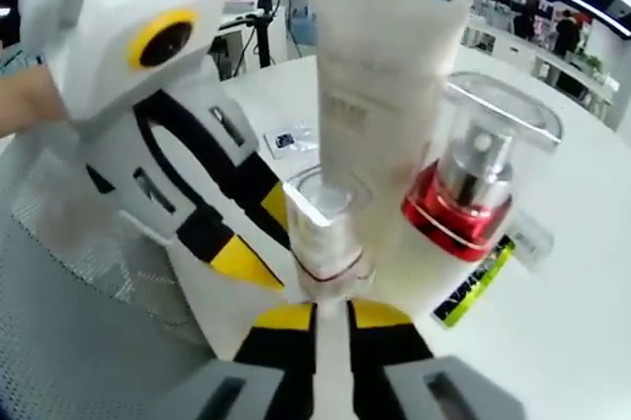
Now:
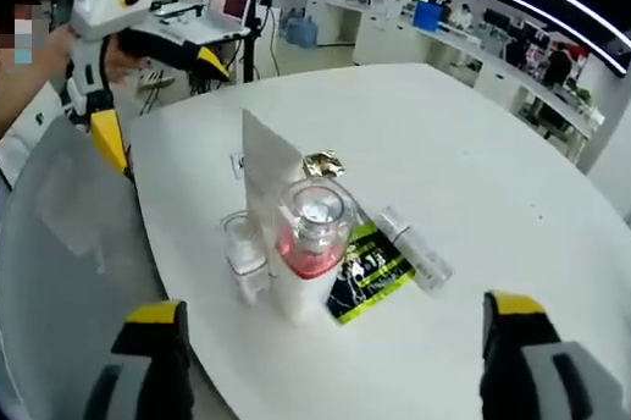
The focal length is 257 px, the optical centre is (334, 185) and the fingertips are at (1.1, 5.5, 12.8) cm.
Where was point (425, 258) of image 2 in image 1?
[527, 227]
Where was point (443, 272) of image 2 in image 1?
[546, 239]
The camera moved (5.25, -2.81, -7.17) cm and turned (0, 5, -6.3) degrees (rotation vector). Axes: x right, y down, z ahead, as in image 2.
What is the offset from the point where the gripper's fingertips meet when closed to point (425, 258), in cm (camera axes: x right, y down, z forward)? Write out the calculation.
Same point in image 1: (527, 227)
Lens distortion: too large to triangulate
Estimated depth: about 28.0 cm
Right of the camera: about 10.7 cm
Down from the camera: about 8.6 cm
Offset = (right, down, depth) - fingertips = (10.7, 8.6, 28.0) - (1.1, 5.5, 12.8) = (9.6, 3.1, 15.2) cm
Between the fingers? no
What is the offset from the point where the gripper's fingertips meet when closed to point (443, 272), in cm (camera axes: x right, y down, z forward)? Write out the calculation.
Same point in image 1: (546, 239)
Lens distortion: too large to triangulate
Estimated depth: about 26.7 cm
Right of the camera: about 12.7 cm
Down from the camera: about 10.2 cm
Offset = (right, down, depth) - fingertips = (12.7, 10.2, 26.7) - (1.1, 5.5, 12.8) = (11.6, 4.7, 13.9) cm
Between the fingers? no
